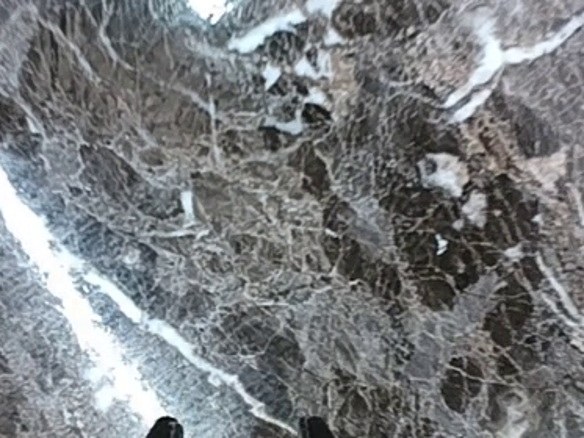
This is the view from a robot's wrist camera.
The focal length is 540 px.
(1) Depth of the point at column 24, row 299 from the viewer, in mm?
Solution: Close to 173 millimeters.
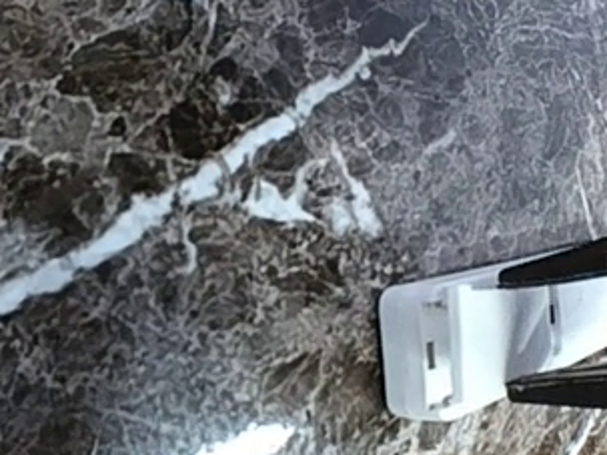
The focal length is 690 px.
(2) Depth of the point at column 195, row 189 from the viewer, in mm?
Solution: Close to 151 millimeters.
